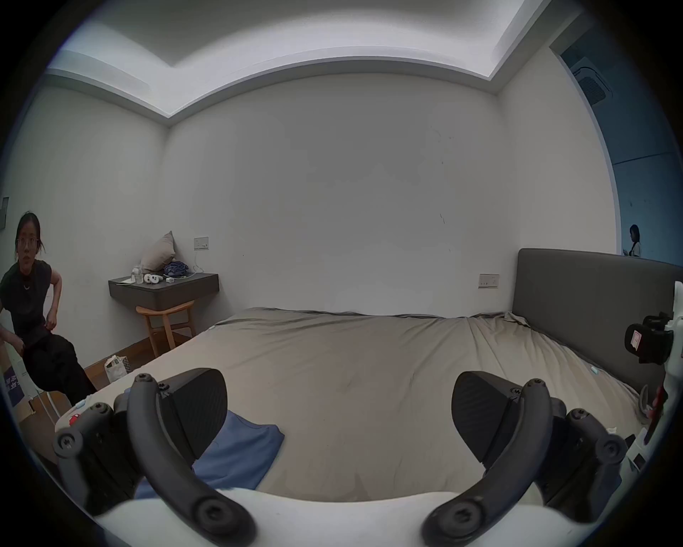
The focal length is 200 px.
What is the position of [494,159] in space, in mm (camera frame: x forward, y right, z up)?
(1043, 1110, 835)

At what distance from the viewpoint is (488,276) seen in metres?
1.182

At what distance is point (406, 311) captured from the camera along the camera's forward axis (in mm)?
1288

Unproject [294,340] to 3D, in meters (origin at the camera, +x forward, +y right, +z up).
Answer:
(0.929, -0.228, -0.320)

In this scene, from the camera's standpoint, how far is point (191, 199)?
4.460 ft

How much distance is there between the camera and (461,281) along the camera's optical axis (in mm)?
1214

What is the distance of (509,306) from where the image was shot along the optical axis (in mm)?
1176

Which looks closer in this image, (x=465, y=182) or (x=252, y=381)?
(x=252, y=381)

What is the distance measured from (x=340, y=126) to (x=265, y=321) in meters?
1.372

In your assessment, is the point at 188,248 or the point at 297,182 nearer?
the point at 297,182

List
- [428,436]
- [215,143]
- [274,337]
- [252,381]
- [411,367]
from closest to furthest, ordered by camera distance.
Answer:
1. [428,436]
2. [252,381]
3. [411,367]
4. [274,337]
5. [215,143]

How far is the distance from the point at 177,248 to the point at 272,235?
3.372 ft

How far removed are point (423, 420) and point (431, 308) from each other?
0.934m

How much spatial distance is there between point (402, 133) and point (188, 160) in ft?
5.988

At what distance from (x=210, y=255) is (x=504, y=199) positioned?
7.461ft

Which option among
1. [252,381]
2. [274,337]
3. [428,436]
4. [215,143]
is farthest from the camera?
[215,143]

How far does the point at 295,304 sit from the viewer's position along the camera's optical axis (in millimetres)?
1373

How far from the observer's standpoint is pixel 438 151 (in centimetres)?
110.5

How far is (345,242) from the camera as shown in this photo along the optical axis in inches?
50.14

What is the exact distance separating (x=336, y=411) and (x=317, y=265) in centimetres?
95.0

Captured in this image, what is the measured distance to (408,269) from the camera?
124.9cm

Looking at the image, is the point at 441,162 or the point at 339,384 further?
the point at 441,162

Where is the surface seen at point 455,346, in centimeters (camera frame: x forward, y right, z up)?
(83.0, 54.1, -34.4)
